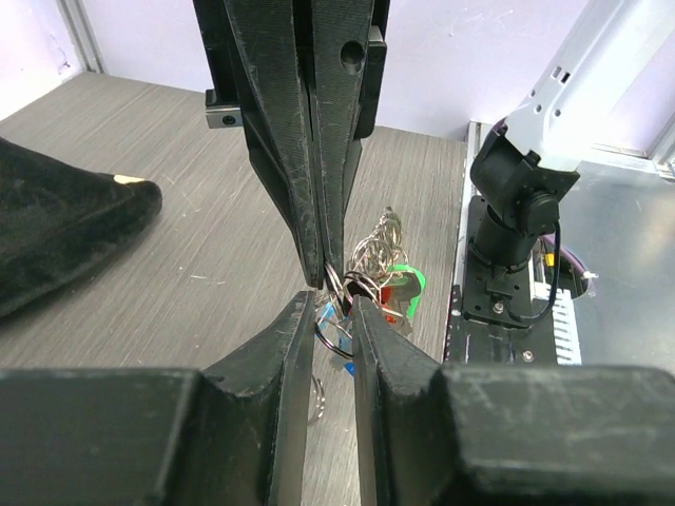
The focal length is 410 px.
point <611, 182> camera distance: 60.1 centimetres
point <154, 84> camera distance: 73.9 centimetres
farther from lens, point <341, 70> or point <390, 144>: Point <390, 144>
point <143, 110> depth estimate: 67.7 centimetres
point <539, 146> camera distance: 34.5 centimetres
